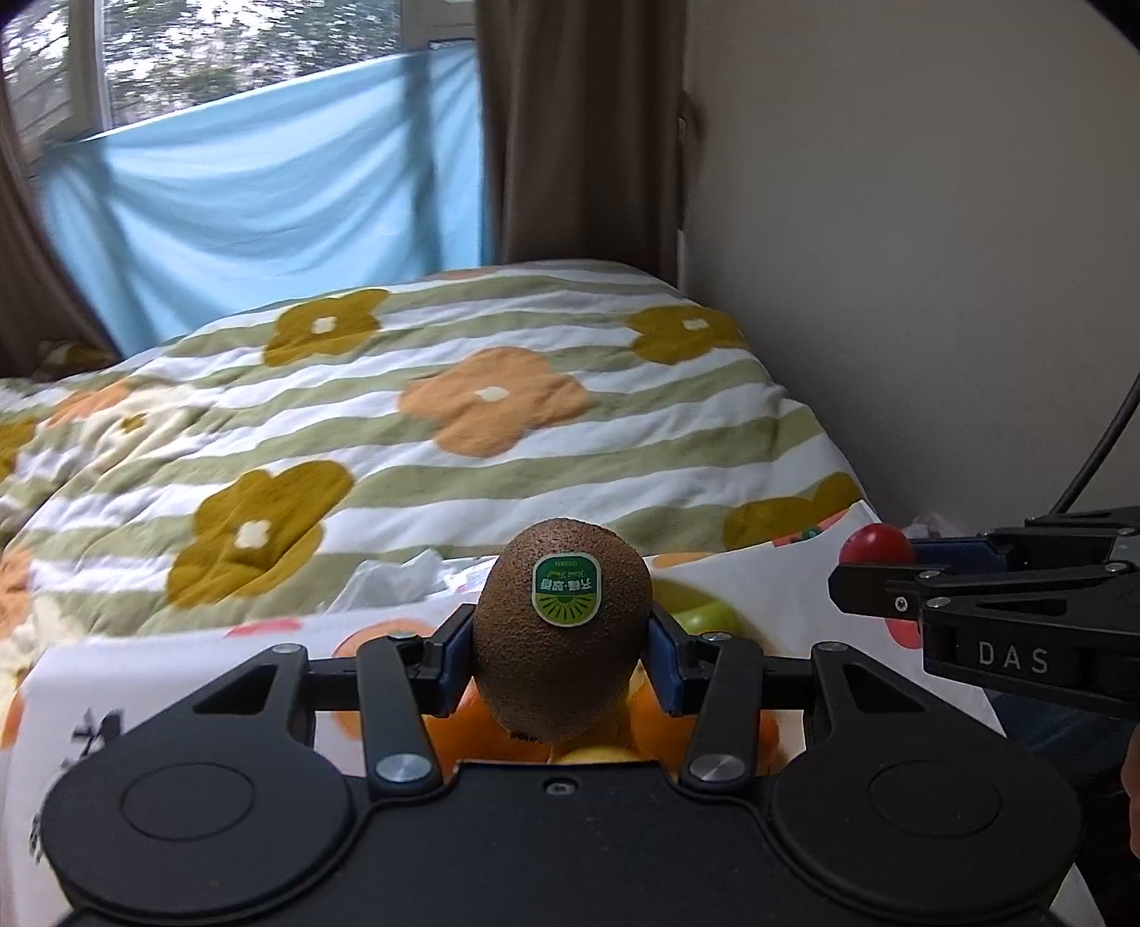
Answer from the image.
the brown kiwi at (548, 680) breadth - 4.3 cm
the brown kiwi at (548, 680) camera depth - 12.2 cm
